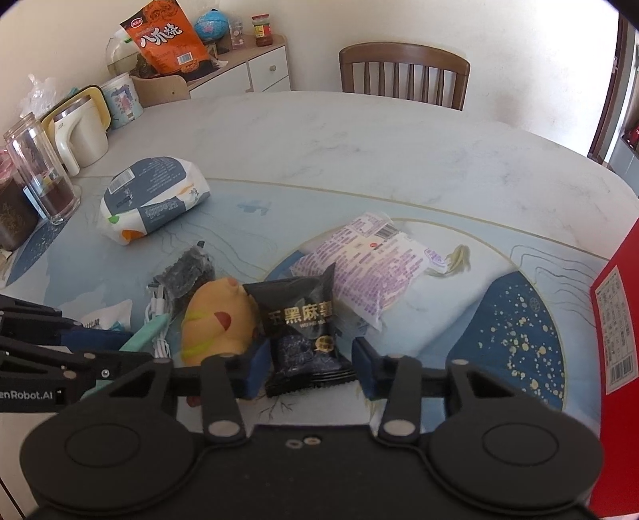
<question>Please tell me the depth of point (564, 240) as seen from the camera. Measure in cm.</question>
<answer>22.8 cm.</answer>
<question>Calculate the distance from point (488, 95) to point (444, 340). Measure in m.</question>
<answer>1.102 m.</answer>
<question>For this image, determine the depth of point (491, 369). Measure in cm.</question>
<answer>16.7 cm.</answer>
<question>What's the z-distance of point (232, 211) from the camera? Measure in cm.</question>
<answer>28.8 cm.</answer>
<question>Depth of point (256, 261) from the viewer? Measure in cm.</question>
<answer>24.3 cm.</answer>
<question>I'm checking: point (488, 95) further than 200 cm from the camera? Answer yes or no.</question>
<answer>No.</answer>
